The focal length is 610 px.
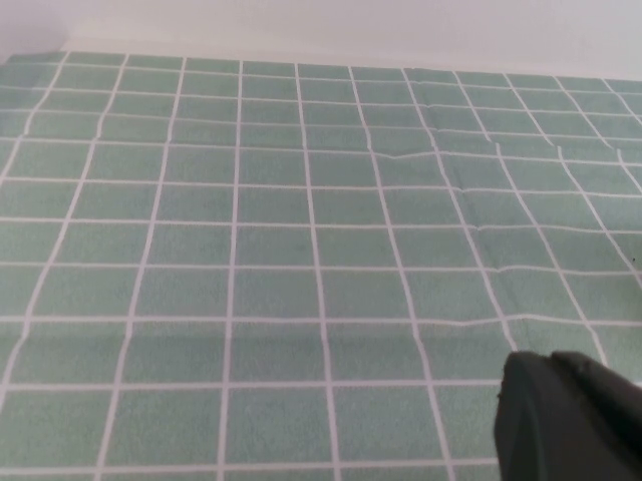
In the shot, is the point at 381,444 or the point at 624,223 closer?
the point at 381,444

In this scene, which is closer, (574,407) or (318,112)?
(574,407)

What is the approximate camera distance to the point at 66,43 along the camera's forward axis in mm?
540

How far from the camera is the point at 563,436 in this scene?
8.2cm

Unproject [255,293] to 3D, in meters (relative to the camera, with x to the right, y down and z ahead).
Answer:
(-0.032, 0.024, 0.322)

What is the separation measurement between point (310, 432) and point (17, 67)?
0.43 metres

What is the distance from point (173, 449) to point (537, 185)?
11.83 inches

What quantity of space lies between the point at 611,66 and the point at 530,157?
19.5 cm

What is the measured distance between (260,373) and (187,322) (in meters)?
0.05

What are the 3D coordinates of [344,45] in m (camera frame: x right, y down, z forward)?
(0.027, -0.183, 0.549)

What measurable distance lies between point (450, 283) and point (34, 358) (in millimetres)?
214

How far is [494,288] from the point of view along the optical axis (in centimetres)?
33.6

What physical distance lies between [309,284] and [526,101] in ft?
0.99

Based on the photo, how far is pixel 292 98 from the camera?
50.4cm

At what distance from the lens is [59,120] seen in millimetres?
454

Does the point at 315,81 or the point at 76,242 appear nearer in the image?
the point at 76,242

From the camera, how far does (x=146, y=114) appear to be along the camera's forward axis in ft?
1.54

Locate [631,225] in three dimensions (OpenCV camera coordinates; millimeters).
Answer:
(204, -15, 395)

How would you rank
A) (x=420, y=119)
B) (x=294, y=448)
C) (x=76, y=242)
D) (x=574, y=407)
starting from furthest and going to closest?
(x=420, y=119)
(x=76, y=242)
(x=294, y=448)
(x=574, y=407)

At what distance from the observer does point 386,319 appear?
31.1cm

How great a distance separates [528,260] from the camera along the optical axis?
0.36m

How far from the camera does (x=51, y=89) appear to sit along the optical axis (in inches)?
19.32

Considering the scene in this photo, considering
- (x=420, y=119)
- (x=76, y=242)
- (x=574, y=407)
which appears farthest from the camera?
(x=420, y=119)
